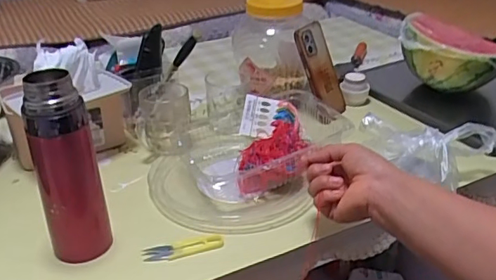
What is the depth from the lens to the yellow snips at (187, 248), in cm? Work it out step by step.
Opposite edges: (142, 257), (224, 240)
Physical span across the view ≈ 9.8 cm
Span in the image = √((224 − 142)² + (257 − 240)²) = 84 px
Focal length ≈ 520 px
Distance = focal length × physical span ÷ span in the image = 520 × 9.8 ÷ 84 = 60.7 cm
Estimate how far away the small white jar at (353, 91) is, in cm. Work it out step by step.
Opposite edges: (354, 72), (354, 106)
Physical span across the view ≈ 6.4 cm
Span in the image = 106 − 72 = 34 px
Distance = focal length × physical span ÷ span in the image = 520 × 6.4 ÷ 34 = 97.9 cm
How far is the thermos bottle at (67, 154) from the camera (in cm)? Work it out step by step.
Opposite edges: (43, 69), (87, 261)
Physical span across the view ≈ 21.6 cm
Span in the image = √((87 − 43)² + (261 − 69)²) = 197 px
Distance = focal length × physical span ÷ span in the image = 520 × 21.6 ÷ 197 = 57.0 cm
